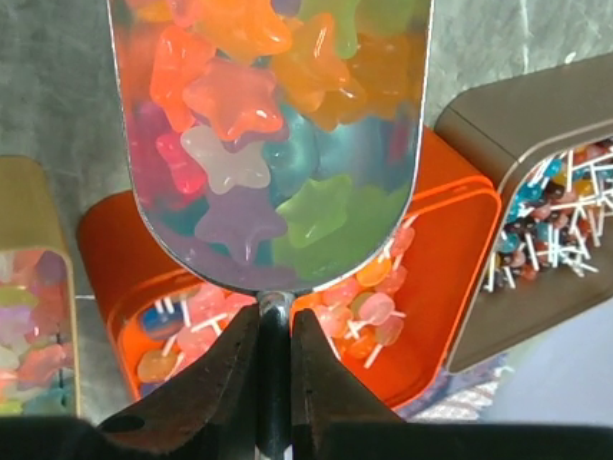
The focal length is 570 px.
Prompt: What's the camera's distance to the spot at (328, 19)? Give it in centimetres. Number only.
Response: 10.4

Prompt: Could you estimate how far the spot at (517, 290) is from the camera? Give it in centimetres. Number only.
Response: 44.1

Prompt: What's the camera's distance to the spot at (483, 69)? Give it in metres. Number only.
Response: 0.290

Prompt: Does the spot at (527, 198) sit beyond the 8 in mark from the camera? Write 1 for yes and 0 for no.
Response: 1

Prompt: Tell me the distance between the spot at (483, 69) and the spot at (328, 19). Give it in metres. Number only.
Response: 0.209

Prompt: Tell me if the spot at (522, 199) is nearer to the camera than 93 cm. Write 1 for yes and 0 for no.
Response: 1

